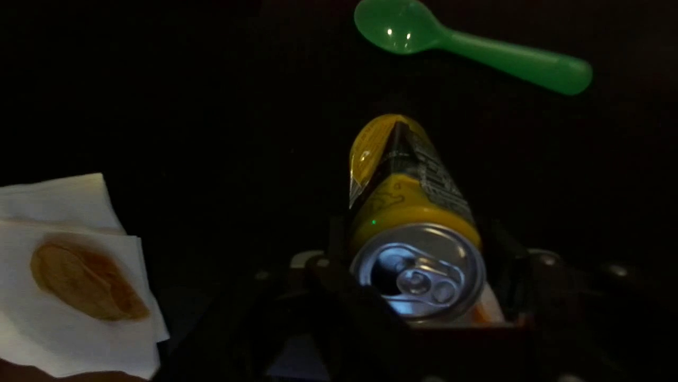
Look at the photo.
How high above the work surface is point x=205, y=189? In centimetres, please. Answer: It's 0.0 centimetres up.
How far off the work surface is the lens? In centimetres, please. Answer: It's 27.3 centimetres up.
